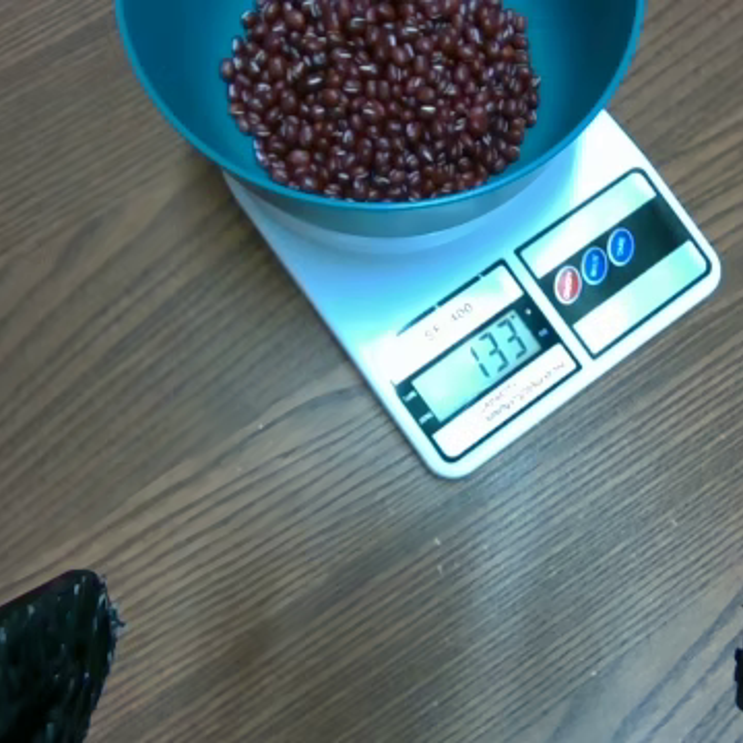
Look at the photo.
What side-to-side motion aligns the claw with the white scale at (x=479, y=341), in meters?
0.016 m to the right

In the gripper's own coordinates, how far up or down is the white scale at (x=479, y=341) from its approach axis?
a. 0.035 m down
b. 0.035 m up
a

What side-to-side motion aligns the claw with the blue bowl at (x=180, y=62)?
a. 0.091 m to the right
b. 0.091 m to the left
b

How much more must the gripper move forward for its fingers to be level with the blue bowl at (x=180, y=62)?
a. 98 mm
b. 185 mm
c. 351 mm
b

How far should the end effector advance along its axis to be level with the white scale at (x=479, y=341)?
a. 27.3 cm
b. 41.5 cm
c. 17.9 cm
c

